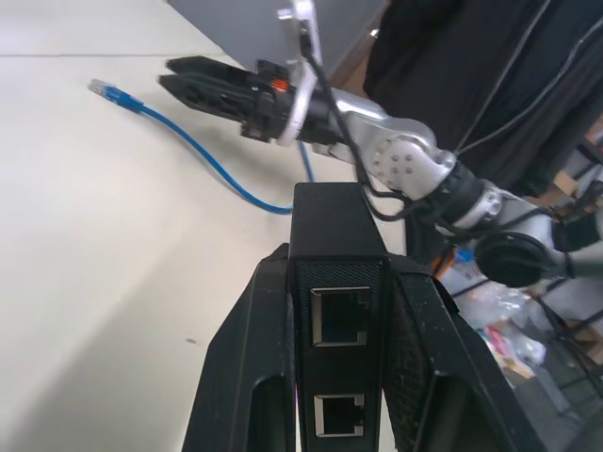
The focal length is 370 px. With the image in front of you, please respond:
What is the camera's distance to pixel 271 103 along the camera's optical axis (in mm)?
306

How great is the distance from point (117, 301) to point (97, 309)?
0.43 inches

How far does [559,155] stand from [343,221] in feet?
3.028

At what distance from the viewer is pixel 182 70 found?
0.308 meters

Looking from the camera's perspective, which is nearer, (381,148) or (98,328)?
(98,328)

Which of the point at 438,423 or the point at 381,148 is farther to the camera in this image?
the point at 381,148

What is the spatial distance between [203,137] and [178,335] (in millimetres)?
226

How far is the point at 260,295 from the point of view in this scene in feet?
0.235

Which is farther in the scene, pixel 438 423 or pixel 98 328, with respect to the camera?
pixel 98 328

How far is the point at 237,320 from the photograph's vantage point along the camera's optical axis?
0.222 feet

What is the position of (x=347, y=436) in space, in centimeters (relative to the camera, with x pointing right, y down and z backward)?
(1.0, 4.8, -8.4)

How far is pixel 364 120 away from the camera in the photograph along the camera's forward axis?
13.05 inches

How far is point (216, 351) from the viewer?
6.4cm

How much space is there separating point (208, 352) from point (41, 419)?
5.62 inches

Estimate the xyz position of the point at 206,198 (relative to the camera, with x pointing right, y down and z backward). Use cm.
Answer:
(-8.0, -2.5, -31.4)

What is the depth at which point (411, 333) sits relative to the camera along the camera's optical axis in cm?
6.4

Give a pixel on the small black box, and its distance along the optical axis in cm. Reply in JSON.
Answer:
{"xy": [337, 310], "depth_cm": 7.5}

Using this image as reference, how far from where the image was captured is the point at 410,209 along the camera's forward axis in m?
0.366
